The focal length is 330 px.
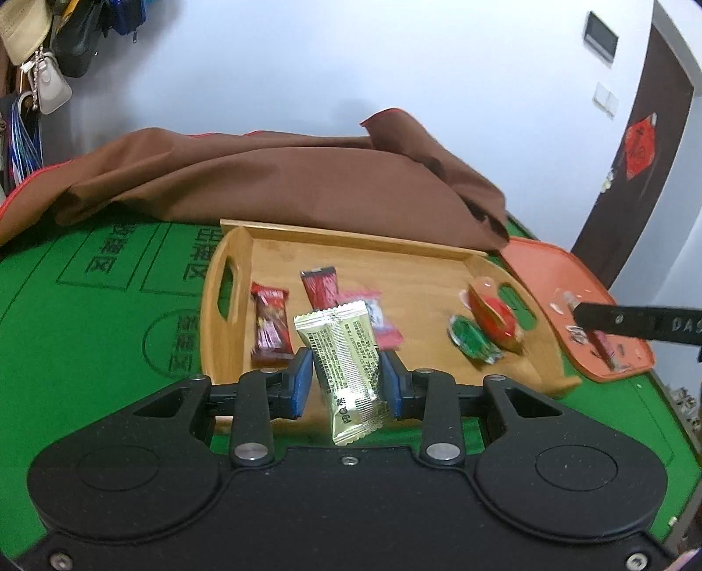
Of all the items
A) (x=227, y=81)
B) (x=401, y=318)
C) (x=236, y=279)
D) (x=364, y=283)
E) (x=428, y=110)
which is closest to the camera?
(x=236, y=279)

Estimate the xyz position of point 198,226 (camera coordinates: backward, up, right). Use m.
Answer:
(-0.393, 0.065, -0.197)

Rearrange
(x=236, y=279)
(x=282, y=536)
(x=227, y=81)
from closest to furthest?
(x=282, y=536) → (x=236, y=279) → (x=227, y=81)

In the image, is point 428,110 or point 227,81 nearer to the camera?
point 227,81

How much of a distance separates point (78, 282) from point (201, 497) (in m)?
0.340

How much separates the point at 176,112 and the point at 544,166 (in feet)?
4.151

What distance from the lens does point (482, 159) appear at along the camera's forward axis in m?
0.997

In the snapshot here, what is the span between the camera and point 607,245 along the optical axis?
156.9 cm

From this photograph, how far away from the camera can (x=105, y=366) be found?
8.01 inches

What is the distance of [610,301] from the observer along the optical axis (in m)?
0.501

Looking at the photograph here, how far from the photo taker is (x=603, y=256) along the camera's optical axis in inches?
64.04

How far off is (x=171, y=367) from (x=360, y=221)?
0.303 meters

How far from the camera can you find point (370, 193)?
1.570 feet

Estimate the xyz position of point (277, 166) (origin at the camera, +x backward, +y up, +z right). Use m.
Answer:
(-0.412, 0.147, -0.096)

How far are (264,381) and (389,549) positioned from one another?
6.7 centimetres

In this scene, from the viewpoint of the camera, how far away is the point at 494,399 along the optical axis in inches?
3.16

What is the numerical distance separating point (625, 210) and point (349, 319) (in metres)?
2.164

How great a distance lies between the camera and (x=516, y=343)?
312mm

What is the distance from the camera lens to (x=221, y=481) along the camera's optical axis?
0.049 m

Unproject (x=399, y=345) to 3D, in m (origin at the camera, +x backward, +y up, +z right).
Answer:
(-0.298, -0.063, 0.046)

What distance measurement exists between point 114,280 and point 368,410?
0.964 feet

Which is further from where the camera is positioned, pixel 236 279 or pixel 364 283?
pixel 364 283

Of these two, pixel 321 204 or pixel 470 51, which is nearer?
pixel 321 204
